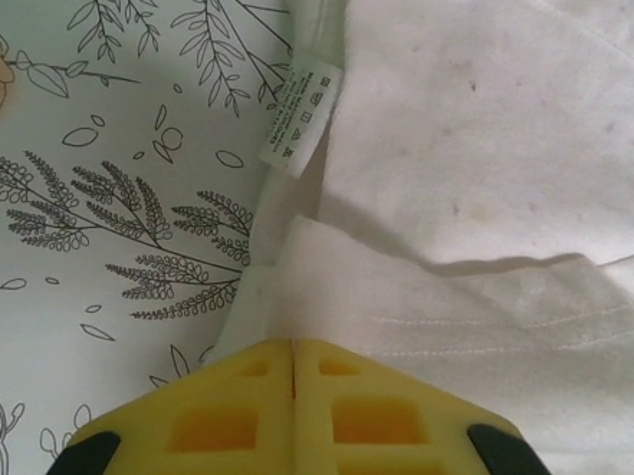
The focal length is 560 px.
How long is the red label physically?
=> I'd need a view that shows the red label, and this one doesn't.
